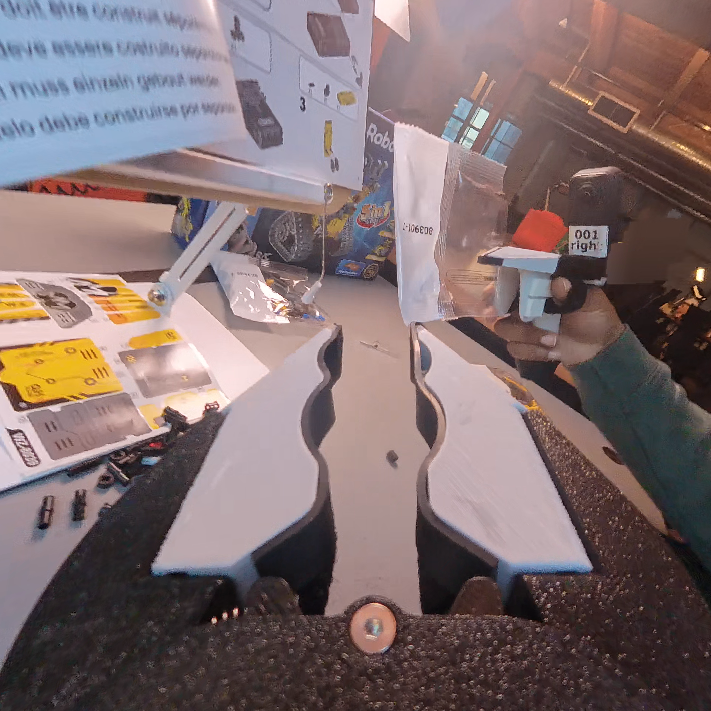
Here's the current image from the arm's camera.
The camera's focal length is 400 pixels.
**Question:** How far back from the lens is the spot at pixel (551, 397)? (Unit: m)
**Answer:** 0.642 meters.

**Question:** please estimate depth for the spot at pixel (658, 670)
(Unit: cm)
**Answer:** 4.7 centimeters.

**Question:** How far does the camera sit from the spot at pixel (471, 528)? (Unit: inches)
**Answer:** 2.6 inches.

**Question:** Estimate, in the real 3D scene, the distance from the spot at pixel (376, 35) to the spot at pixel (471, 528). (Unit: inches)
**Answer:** 27.4 inches.

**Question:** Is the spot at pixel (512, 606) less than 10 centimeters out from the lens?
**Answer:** Yes.

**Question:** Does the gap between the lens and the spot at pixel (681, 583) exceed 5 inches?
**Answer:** No.

